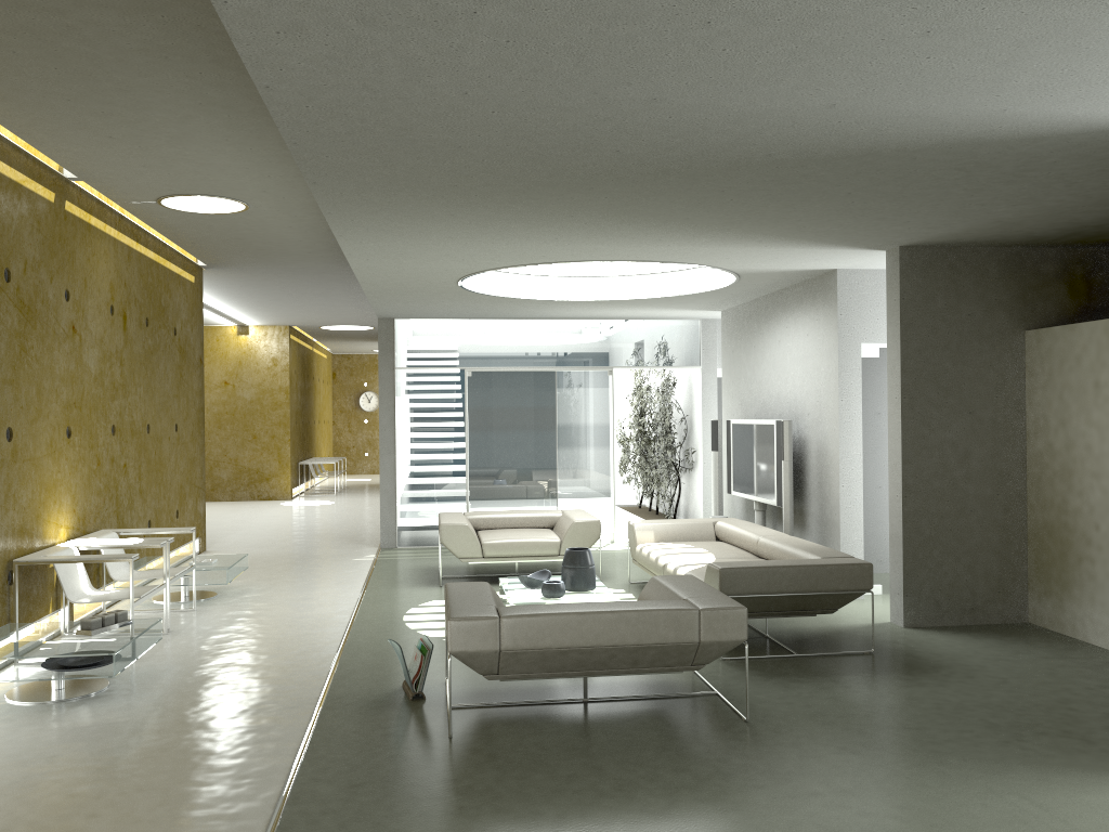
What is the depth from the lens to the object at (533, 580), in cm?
739.5
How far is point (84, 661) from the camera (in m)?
5.293
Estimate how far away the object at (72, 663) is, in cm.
530.6
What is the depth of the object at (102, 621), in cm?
566.1
